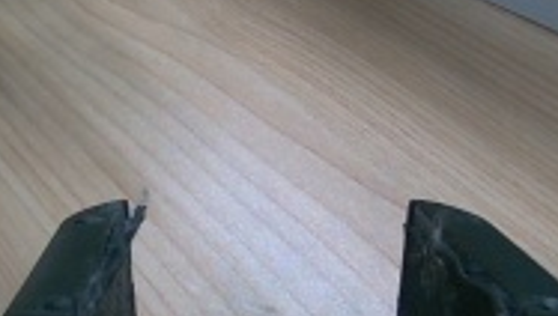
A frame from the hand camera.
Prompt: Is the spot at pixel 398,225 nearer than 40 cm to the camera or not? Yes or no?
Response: yes

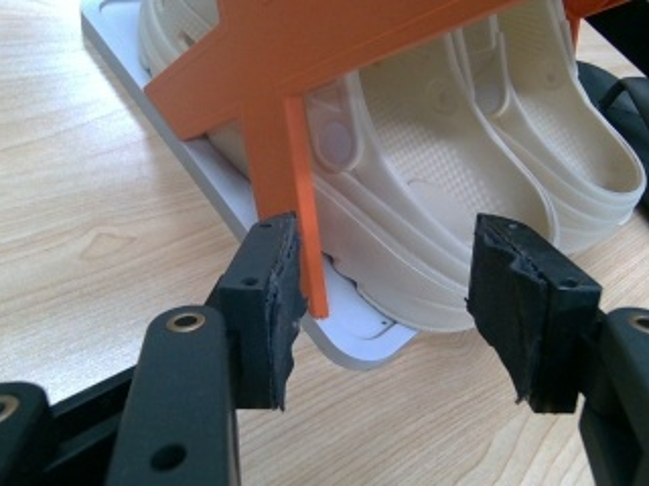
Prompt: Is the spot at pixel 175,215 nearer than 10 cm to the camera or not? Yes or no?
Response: no

